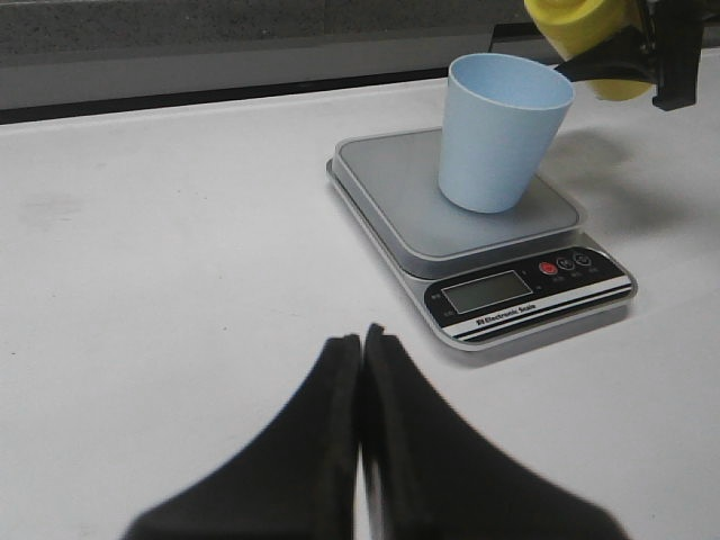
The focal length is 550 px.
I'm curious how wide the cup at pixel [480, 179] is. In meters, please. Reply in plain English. For the cup at pixel [480, 179], the width is 0.066 m.
